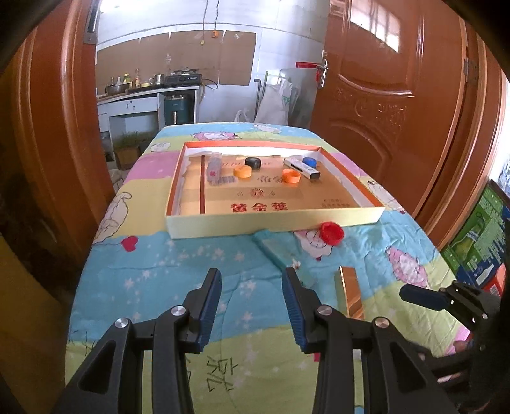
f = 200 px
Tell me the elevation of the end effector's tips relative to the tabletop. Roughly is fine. 46 millimetres
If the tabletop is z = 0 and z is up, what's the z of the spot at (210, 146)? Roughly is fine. 18 millimetres
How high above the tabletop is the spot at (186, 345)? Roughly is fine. 78 millimetres
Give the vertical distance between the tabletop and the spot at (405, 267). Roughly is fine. 0 millimetres
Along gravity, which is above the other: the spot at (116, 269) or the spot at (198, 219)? The spot at (198, 219)
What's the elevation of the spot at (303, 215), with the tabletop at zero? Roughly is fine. 24 millimetres
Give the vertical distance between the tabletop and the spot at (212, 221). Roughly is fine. 22 millimetres
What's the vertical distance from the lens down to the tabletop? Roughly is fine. 159 millimetres
